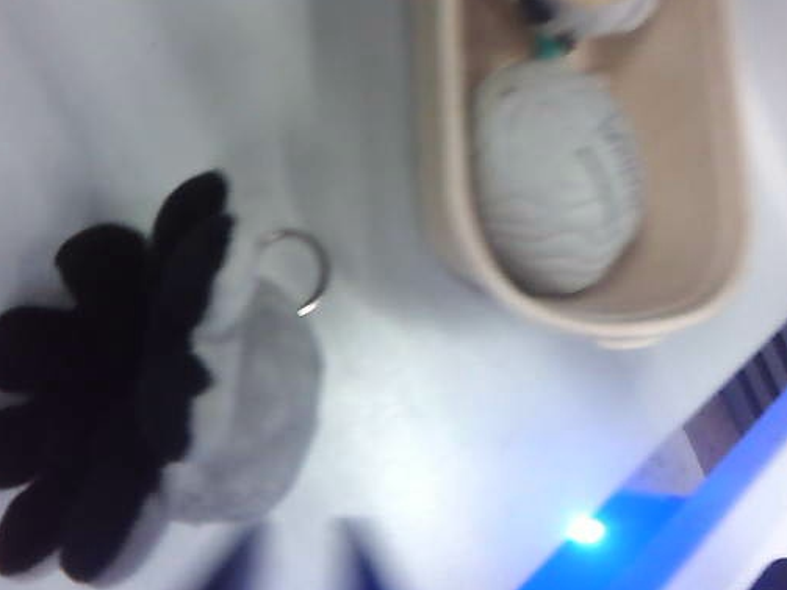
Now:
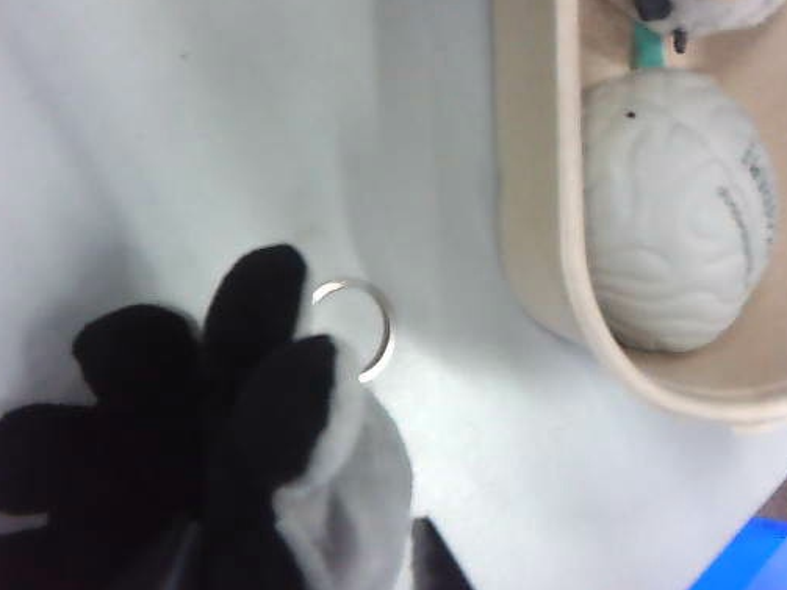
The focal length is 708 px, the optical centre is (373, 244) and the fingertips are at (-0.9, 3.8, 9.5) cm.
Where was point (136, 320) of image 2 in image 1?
[102, 234]
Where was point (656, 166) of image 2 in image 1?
[528, 132]
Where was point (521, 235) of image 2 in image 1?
[429, 193]
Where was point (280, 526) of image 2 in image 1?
[193, 352]
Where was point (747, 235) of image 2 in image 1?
[604, 188]
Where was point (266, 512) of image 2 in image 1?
[183, 344]
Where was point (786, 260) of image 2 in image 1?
[656, 223]
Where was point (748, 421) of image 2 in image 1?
[615, 337]
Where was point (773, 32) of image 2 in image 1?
[650, 36]
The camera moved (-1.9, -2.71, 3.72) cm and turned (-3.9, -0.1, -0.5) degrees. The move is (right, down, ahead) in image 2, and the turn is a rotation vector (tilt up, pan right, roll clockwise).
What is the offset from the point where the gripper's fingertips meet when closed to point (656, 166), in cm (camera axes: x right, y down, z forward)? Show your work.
Match in image 1: (528, 132)
Lens distortion: small
With the camera's turn undone = (528, 132) rotated by (3.9, 0.1, 0.5) degrees = (533, 83)
Parallax in x = 533 - 656 = -123 px
Pixels from centre = 533 - 373 = 160 px
Depth = (focal length * move right - pixels from centre * move ahead) / parallax = (708 * (-1.9) - 160 * 3.72) / (-123) = (-1345.2 - 595.2) / (-123) = -1940.4 / (-123) = 15.8 cm
Right of the camera = (x - centre x) * depth / focal length = (656 - 373) * 15.8 / 708 = 6.3 cm
Down from the camera = (y - centre y) * depth / focal length = (166 - 244) * 15.8 / 708 = -1.7 cm
Offset = (right, down, depth) - fingertips = (6.3, -1.7, 15.8) - (-0.9, 3.8, 9.5) = (7.2, -5.5, 6.3) cm
Between the fingers? no
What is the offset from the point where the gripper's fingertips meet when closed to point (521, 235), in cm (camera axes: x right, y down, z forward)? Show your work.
Match in image 1: (429, 193)
Lens distortion: small
With the camera's turn undone = (429, 193) rotated by (3.9, 0.1, 0.5) degrees = (431, 145)
Parallax in x = 431 - 521 = -90 px
Pixels from centre = 431 - 373 = 58 px
Depth = (focal length * move right - pixels from centre * move ahead) / parallax = (708 * (-1.9) - 58 * 3.72) / (-90) = (-1345.2 - 215.76) / (-90) = -1560.96 / (-90) = 17.3 cm
Right of the camera = (x - centre x) * depth / focal length = (521 - 373) * 17.3 / 708 = 3.6 cm
Down from the camera = (y - centre y) * depth / focal length = (235 - 244) * 17.3 / 708 = -0.2 cm
Offset = (right, down, depth) - fingertips = (3.6, -0.2, 17.3) - (-0.9, 3.8, 9.5) = (4.5, -4.0, 7.8) cm
Between the fingers? no
